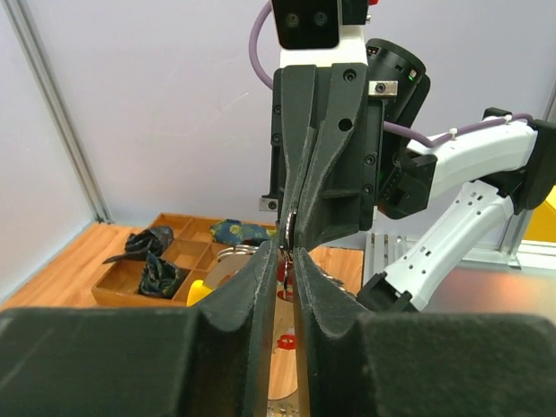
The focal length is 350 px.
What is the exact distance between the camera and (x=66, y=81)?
0.796 m

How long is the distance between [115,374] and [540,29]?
0.748m

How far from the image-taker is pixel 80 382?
3.1 cm

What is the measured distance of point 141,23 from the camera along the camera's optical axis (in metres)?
0.689

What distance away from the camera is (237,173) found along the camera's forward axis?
82.3cm

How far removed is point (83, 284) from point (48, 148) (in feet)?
1.105

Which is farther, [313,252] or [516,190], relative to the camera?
[313,252]

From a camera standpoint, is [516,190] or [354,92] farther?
[516,190]

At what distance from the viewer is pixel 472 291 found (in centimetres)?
66.3

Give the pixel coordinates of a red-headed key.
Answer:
(284, 270)

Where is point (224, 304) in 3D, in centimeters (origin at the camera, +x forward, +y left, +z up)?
(8.4, 1.3, -2.3)

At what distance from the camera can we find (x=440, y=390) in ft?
0.099

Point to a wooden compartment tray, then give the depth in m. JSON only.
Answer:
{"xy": [126, 282], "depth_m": 0.735}

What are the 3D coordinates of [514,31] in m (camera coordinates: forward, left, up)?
(0.563, -0.388, 0.291)

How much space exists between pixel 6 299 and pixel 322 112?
0.830m

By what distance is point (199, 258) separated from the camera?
0.733 metres

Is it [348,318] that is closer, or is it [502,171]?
[348,318]

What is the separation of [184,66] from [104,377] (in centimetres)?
76.8

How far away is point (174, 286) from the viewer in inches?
25.69
